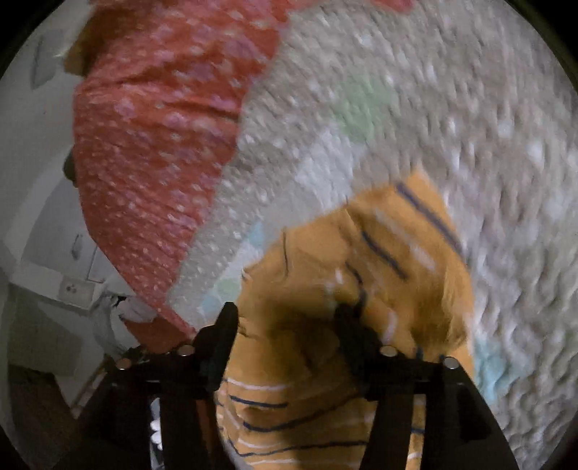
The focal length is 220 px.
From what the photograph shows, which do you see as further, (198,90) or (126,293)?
(126,293)

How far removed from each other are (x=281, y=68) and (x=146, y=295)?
70.5 centimetres

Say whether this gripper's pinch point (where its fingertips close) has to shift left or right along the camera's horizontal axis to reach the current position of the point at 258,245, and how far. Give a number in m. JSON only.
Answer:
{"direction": "left", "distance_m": 0.042}

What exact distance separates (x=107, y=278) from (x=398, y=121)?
2082 millimetres

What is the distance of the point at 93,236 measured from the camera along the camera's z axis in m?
0.549

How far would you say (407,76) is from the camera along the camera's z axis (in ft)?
0.422

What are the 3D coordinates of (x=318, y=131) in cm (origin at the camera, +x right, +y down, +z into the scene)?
(3.9, -13.6, 23.1)

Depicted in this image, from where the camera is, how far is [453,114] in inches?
3.91

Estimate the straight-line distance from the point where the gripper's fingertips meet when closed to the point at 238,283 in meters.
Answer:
0.303

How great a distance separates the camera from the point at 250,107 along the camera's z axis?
0.229m

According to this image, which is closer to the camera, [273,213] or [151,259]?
[273,213]

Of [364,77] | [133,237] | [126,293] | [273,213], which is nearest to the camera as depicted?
[364,77]

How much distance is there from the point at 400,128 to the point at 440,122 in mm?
43

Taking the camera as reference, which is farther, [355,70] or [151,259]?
[151,259]

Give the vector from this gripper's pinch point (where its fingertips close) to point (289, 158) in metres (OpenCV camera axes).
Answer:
(0.005, -0.151, 0.139)

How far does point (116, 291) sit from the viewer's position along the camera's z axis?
4.806 feet

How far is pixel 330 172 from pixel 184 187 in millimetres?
240

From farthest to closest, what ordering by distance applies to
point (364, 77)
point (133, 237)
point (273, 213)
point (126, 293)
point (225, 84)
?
point (126, 293)
point (133, 237)
point (273, 213)
point (225, 84)
point (364, 77)

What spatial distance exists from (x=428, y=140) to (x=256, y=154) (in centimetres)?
21.1

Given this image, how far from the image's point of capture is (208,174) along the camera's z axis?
313 millimetres

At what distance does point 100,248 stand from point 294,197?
27.92 inches

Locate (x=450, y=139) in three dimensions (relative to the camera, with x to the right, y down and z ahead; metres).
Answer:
(0.112, -0.073, 0.105)

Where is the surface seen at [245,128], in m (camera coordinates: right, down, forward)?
(-0.049, -0.151, 0.249)

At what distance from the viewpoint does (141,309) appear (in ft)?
4.845

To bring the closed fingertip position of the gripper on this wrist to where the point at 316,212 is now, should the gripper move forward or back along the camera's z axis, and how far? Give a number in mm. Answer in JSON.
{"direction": "forward", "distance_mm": 132}

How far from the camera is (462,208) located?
0.097m

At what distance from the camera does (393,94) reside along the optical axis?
147 mm
